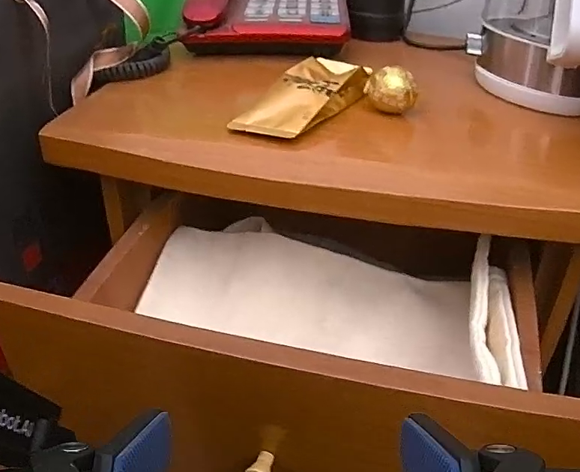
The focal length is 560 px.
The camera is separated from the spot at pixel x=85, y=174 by 55 centimetres.
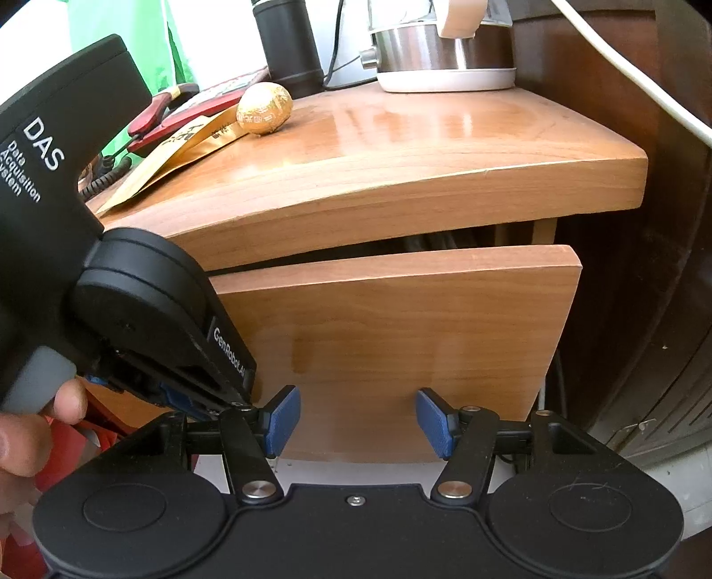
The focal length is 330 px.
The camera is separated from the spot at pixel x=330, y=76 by 39 centimetres.
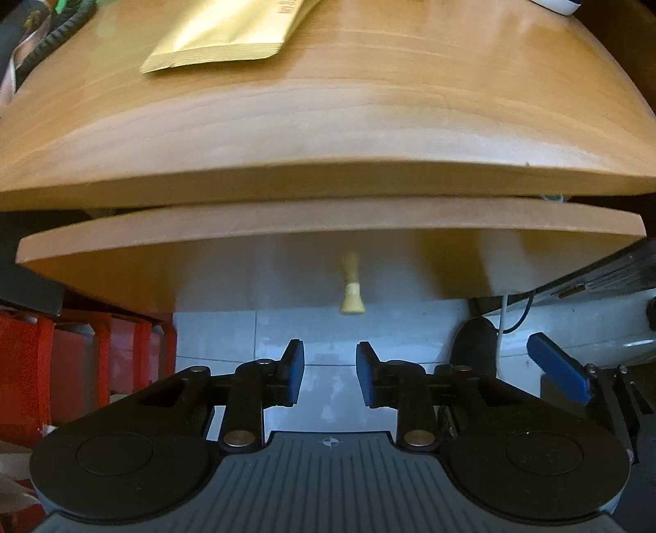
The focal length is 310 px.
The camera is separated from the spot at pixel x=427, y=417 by 7 centimetres.
